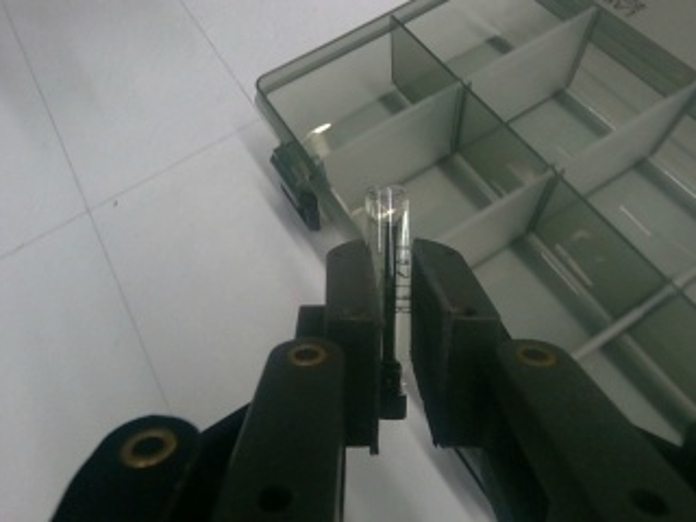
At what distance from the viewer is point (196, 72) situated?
24.8cm

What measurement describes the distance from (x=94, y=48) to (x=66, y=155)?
0.07 metres

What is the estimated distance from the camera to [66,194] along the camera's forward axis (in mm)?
223

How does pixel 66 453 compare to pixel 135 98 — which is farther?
pixel 135 98

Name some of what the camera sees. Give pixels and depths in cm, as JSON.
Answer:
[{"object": "tube", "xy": [386, 218], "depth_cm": 9.3}]

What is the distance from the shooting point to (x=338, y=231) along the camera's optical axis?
0.20 meters

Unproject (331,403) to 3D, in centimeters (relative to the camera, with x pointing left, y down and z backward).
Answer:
(0.2, 1.8, -6.1)

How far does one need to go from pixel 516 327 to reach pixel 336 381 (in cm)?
12.5

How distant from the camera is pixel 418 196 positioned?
20.0 cm

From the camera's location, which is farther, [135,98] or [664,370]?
[135,98]

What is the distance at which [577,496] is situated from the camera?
47 mm

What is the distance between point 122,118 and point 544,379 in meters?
0.24

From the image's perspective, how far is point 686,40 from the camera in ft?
0.73

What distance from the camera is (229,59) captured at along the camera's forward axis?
25.0 centimetres

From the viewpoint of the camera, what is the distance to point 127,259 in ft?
0.67

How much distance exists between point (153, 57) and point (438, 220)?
183 mm

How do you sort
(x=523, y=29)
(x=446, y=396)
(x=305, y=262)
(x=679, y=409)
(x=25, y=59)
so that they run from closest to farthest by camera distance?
(x=446, y=396), (x=679, y=409), (x=305, y=262), (x=523, y=29), (x=25, y=59)

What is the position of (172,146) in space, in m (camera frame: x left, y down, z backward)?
(0.085, -0.055, -0.228)
